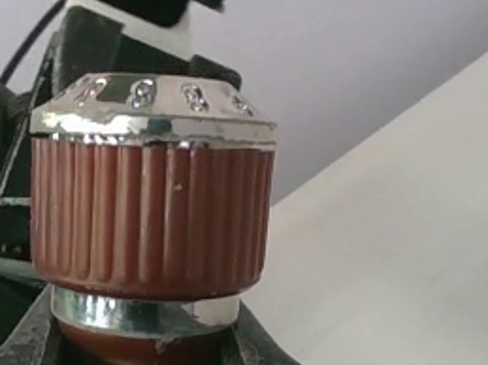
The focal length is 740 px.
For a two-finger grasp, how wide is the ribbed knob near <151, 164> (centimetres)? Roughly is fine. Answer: Maybe 4 cm.
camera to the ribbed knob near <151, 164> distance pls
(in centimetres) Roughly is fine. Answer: Somewhere near 11 cm.
